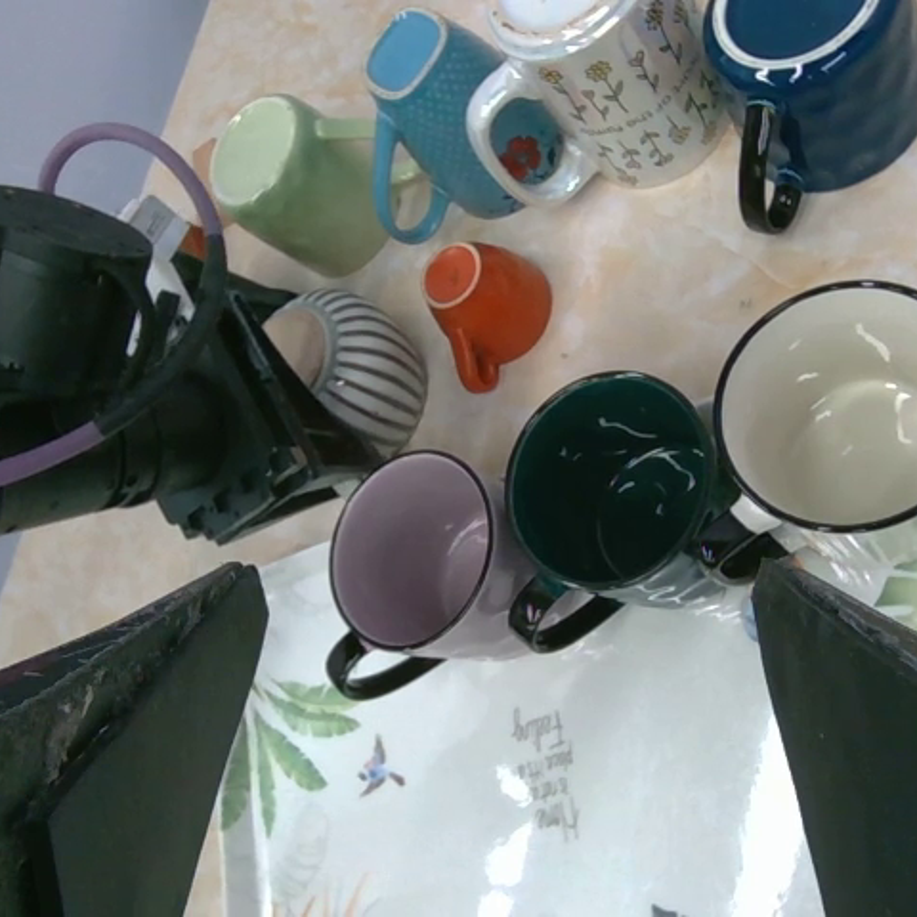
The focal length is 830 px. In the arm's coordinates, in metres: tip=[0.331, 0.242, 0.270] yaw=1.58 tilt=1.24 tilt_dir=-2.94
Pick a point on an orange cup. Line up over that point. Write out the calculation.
Orange cup: pixel (486, 291)
Where the gripper would land: (796, 673)
Error right in the image ≈ -0.128 m
Error up in the image ≈ 0.195 m
Image right, in the arm's axes = (cos(yaw), sin(yaw)) = (cos(1.58), sin(1.58)) = (-0.009, 1.000)
Image up, in the arm's axes = (-sin(yaw), cos(yaw)) = (-1.000, -0.009)
Move = error right × image right + error up × image up = -0.128 × (-0.009, 1.000) + 0.195 × (-1.000, -0.009) = (-0.194, -0.130) m
New position = tip + move = (0.331, 0.242) + (-0.194, -0.130) = (0.137, 0.112) m
Distance to move = √((-0.194)² + (-0.130)²) = 0.234 m
Lined up before moving (within 0.02 m)? 0.234 ≥ 0.02, so no
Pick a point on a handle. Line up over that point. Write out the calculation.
Handle: pixel (768, 218)
Where the gripper would land: (796, 673)
Error right in the image ≈ 0.015 m (measured parallel to the ground, though from here the point appears left of the landing spot)
Error up in the image ≈ 0.201 m
Image right, in the arm's axes = (cos(yaw), sin(yaw)) = (cos(1.58), sin(1.58)) = (-0.009, 1.000)
Image up, in the arm's axes = (-sin(yaw), cos(yaw)) = (-1.000, -0.009)
Move = error right × image right + error up × image up = 0.015 × (-0.009, 1.000) + 0.201 × (-1.000, -0.009) = (-0.201, 0.013) m
New position = tip + move = (0.331, 0.242) + (-0.201, 0.013) = (0.130, 0.255) m
Distance to move = √((-0.201)² + 0.013²) = 0.201 m
Lined up before moving (within 0.02 m)? 0.201 ≥ 0.02, so no
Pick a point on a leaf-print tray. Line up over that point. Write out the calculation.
Leaf-print tray: pixel (549, 784)
Where the gripper would land: (796, 673)
Error right in the image ≈ -0.120 m
Error up in the image ≈ -0.047 m
Image right, in the arm's axes = (cos(yaw), sin(yaw)) = (cos(1.58), sin(1.58)) = (-0.009, 1.000)
Image up, in the arm's axes = (-sin(yaw), cos(yaw)) = (-1.000, -0.009)
Move = error right × image right + error up × image up = -0.120 × (-0.009, 1.000) + (-0.047) × (-1.000, -0.009) = (0.048, -0.120) m
New position = tip + move = (0.331, 0.242) + (0.048, -0.120) = (0.379, 0.122) m
Distance to move = √(0.048² + (-0.120)²) = 0.129 m
Lined up before moving (within 0.02 m)? 0.129 ≥ 0.02, so no
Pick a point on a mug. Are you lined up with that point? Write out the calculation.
Mug: pixel (818, 62)
Where the gripper would land: (796, 673)
Error right in the image ≈ 0.051 m
Error up in the image ≈ 0.229 m
Image right, in the arm's axes = (cos(yaw), sin(yaw)) = (cos(1.58), sin(1.58)) = (-0.009, 1.000)
Image up, in the arm's axes = (-sin(yaw), cos(yaw)) = (-1.000, -0.009)
Move = error right × image right + error up × image up = 0.051 × (-0.009, 1.000) + 0.229 × (-1.000, -0.009) = (-0.229, 0.049) m
New position = tip + move = (0.331, 0.242) + (-0.229, 0.049) = (0.102, 0.291) m
Distance to move = √((-0.229)² + 0.049²) = 0.234 m
Lined up (within 0.02 m)? 0.234 ≥ 0.02, so no
